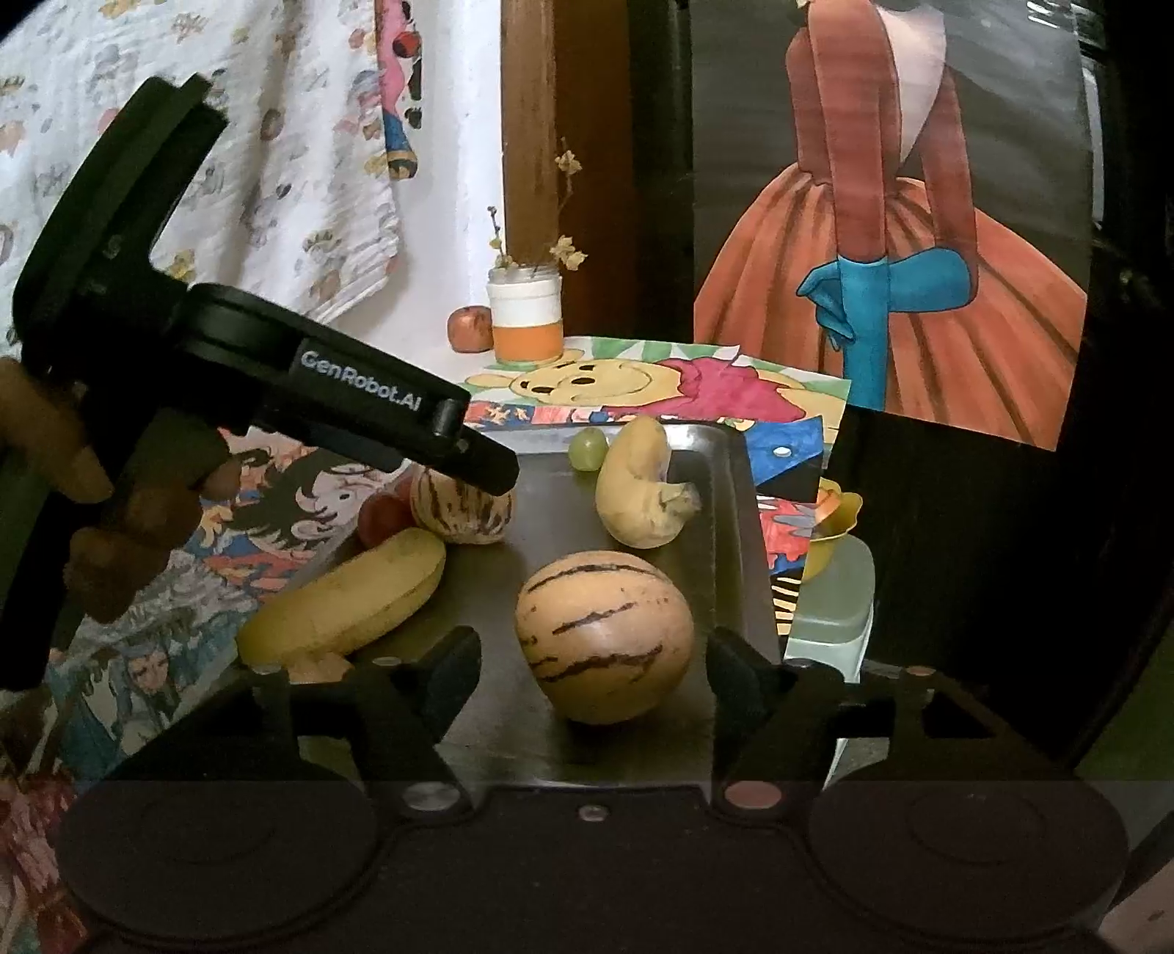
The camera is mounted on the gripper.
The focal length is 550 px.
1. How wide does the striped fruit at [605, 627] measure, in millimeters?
46 mm
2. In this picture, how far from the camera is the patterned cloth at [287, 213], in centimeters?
42.1 cm
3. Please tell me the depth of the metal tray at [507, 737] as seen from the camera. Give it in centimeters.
16.1 cm
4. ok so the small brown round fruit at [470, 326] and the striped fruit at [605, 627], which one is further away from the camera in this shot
the small brown round fruit
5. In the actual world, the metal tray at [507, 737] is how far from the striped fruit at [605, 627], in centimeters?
5.6 cm
